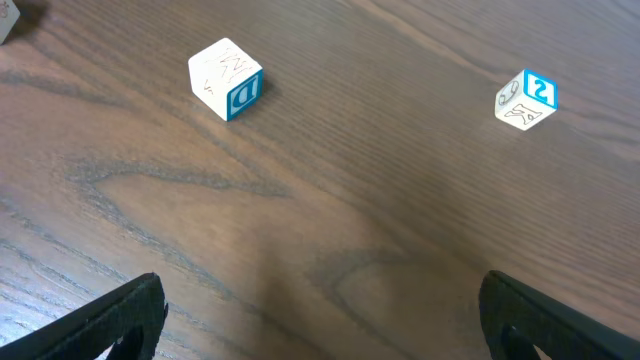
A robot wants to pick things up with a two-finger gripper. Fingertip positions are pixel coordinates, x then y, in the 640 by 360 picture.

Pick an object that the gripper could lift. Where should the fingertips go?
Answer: [[484, 91], [548, 123]]

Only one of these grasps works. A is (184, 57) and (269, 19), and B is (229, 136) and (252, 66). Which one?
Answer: B

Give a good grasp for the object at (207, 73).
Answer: [[171, 86], [277, 92]]

